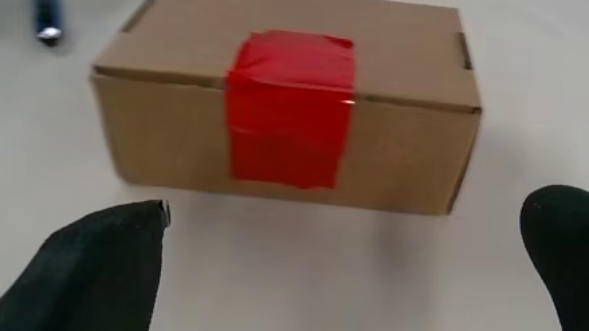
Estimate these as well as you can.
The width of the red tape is 4 centimetres.
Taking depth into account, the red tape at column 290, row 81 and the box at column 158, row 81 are 5 centimetres apart.
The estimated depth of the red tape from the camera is 18 centimetres.
